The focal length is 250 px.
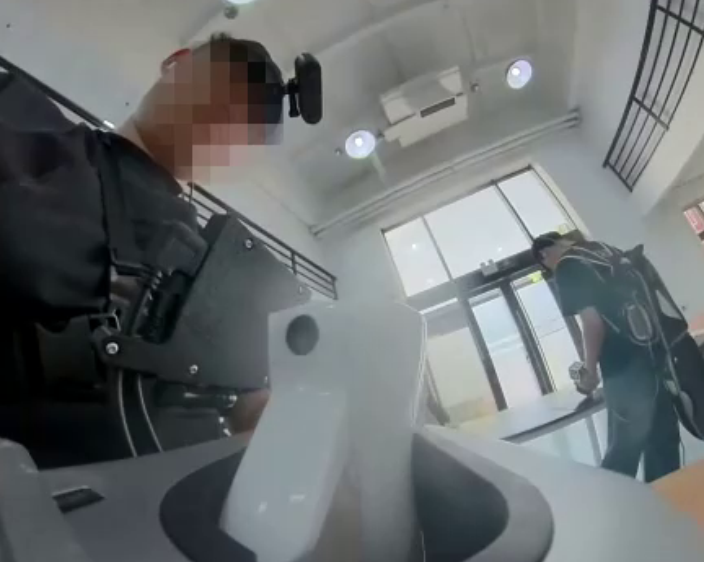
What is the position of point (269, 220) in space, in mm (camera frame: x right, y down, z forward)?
(-1775, -1316, 5138)

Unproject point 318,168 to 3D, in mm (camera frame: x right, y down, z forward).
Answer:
(-918, -3090, 6447)

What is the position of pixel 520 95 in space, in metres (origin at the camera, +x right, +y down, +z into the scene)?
(4.475, -5.123, 4.998)

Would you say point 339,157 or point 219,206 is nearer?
point 219,206

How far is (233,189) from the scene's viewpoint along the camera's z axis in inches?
171.92

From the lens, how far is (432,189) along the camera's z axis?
6133 mm

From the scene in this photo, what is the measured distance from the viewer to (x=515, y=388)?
427.6 cm

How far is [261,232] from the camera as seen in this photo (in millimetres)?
4347

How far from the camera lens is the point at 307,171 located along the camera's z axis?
6.452 metres

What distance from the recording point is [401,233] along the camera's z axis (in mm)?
6586

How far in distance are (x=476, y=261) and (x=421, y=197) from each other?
2.214 metres

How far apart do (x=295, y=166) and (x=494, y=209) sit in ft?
17.487

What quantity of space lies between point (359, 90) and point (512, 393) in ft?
24.640

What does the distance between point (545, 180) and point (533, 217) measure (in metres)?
1.123

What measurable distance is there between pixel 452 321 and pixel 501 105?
19.626ft

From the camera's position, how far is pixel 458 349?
16.601 feet

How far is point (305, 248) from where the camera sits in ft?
20.177

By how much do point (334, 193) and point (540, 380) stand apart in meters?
7.166

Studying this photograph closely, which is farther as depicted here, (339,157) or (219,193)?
(339,157)

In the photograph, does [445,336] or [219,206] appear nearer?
[219,206]

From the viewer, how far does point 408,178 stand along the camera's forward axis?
19.670 feet
